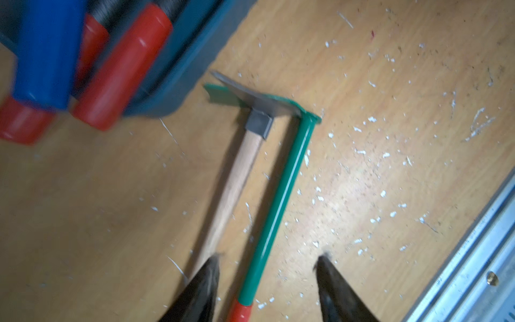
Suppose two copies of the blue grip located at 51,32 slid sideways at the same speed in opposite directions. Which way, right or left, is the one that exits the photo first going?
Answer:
left
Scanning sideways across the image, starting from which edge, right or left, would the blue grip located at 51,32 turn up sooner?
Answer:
left
